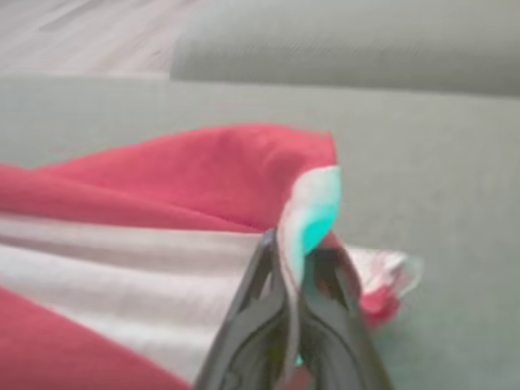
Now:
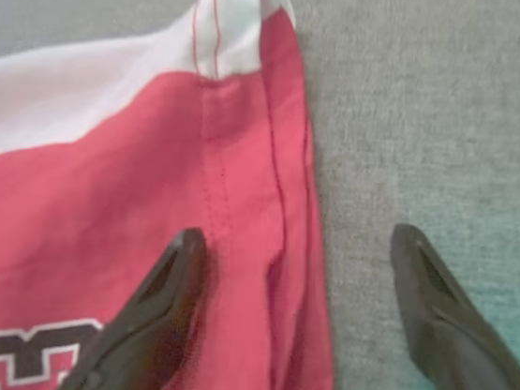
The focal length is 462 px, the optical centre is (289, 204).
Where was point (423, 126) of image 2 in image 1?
[366, 142]
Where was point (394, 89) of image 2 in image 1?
[357, 132]
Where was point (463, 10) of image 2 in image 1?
[385, 115]
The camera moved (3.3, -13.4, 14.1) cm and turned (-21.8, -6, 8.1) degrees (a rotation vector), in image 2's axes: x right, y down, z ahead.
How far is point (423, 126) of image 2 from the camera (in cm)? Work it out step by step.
In image 1: (366, 142)
Lens distortion: small
Corrected for the turn = (366, 142) rotated by (21.8, 6, -8.1) degrees = (407, -77)
Disparity in y = -77 - 126 = -203 px
Pixels from centre = -77 - 204 = -281 px
Depth = (focal length · move down - pixels from centre · move ahead) / disparity = (462 · (-13.4) - (-281) · 14.1) / (-203) = (-6190.8 - (-3962.1)) / (-203) = -2228.7 / (-203) = 11.0 cm
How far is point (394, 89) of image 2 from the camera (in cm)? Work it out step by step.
In image 1: (357, 132)
Lens distortion: small
Corrected for the turn = (357, 132) rotated by (21.8, 6, -8.1) degrees = (396, -89)
Disparity in y = -89 - 89 = -178 px
Pixels from centre = -89 - 204 = -293 px
Depth = (focal length · move down - pixels from centre · move ahead) / disparity = (462 · (-13.4) - (-293) · 14.1) / (-178) = (-6190.8 - (-4131.3)) / (-178) = -2059.5 / (-178) = 11.6 cm
